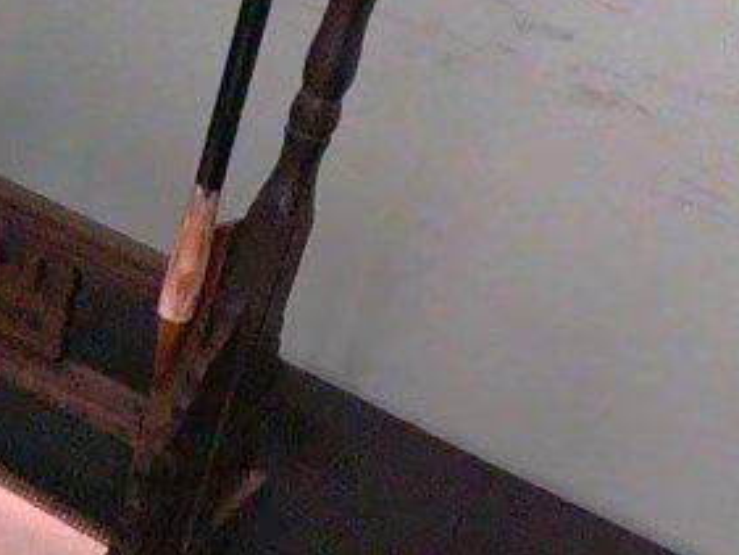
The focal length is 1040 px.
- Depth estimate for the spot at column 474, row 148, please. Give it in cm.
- About 42.3 cm from the camera.
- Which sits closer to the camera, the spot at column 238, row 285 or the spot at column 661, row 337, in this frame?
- The spot at column 238, row 285 is closer.
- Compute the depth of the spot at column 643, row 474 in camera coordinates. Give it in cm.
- 43.2 cm.
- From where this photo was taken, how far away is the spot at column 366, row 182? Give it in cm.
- Roughly 44.7 cm from the viewpoint.
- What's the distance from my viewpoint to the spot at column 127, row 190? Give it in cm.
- 49.6 cm, roughly.
